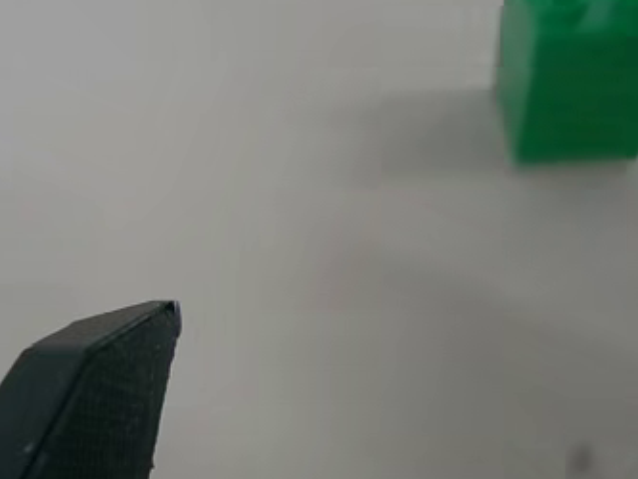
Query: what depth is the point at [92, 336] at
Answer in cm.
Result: 8.1 centimetres
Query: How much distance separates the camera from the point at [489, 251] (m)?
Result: 0.163 metres
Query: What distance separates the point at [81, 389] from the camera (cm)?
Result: 7.2 centimetres
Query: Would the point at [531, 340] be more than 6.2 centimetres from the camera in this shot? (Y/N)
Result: Y
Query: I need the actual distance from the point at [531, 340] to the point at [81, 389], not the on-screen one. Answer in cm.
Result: 9.7 centimetres
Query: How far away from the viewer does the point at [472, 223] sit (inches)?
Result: 6.7 inches
